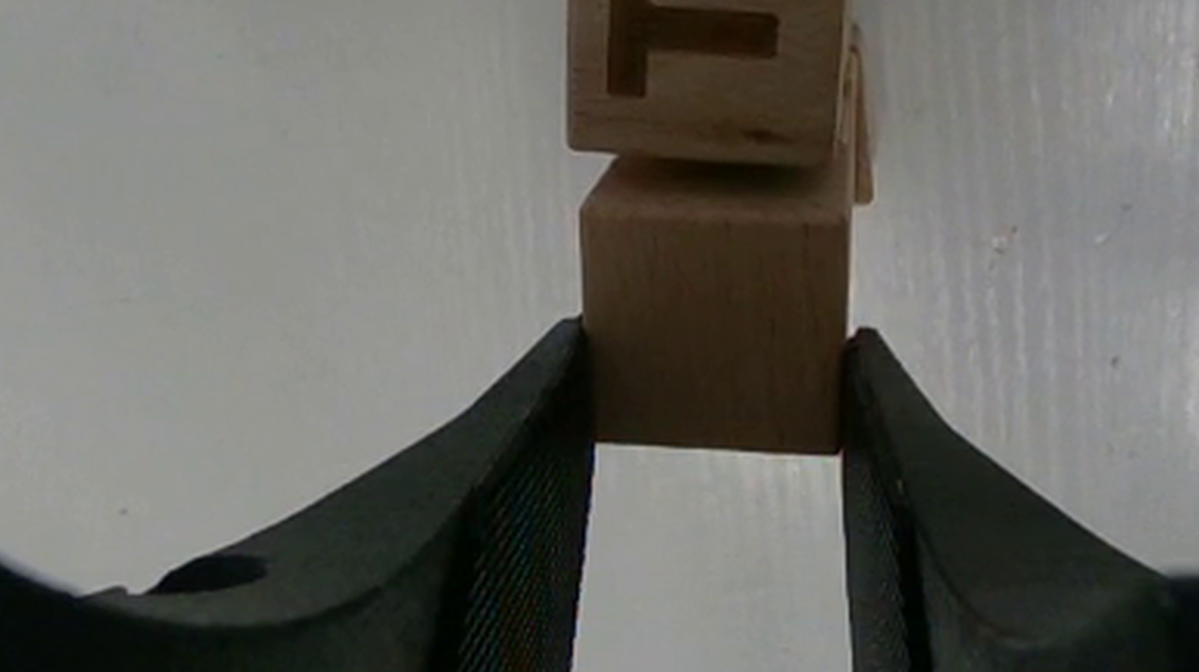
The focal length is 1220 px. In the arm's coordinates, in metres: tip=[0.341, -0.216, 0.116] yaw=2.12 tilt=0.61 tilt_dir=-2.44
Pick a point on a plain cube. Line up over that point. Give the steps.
Plain cube: at (717, 308)
Where the gripper would land: (718, 349)
Error right in the image ≈ 0.002 m
Error up in the image ≈ 0.009 m
Image right, in the arm's axes = (cos(yaw), sin(yaw)) = (cos(2.12), sin(2.12)) = (-0.522, 0.853)
Image up, in the arm's axes = (-sin(yaw), cos(yaw)) = (-0.853, -0.522)
Move = error right × image right + error up × image up = 0.002 × (-0.522, 0.853) + 0.009 × (-0.853, -0.522) = (-0.009, -0.003) m
Goal = tip + move = (0.341, -0.216) + (-0.009, -0.003) = (0.332, -0.219) m
Length of the move = √((-0.009)² + (-0.003)²) = 0.009 m
Lined up before moving (within 0.02 m)? 0.009 < 0.02, so yes
